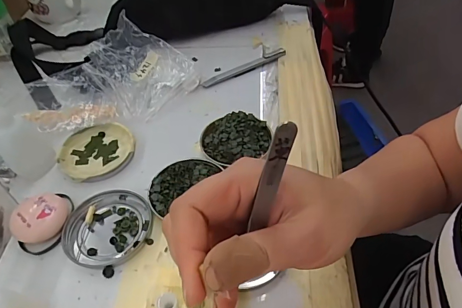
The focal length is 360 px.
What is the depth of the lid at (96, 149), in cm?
39.2
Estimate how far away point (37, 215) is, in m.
0.319
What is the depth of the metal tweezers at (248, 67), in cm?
48.1
